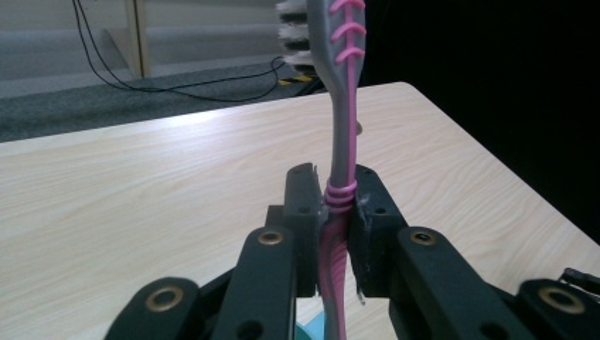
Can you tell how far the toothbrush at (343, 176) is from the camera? roughly 8.6 cm
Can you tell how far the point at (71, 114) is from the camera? roughly 116.8 cm
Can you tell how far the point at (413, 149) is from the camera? roughly 51.0 cm
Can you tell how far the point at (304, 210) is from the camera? roughly 8.0 cm
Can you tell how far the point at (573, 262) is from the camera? roughly 44.1 cm
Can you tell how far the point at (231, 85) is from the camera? roughly 158.1 cm
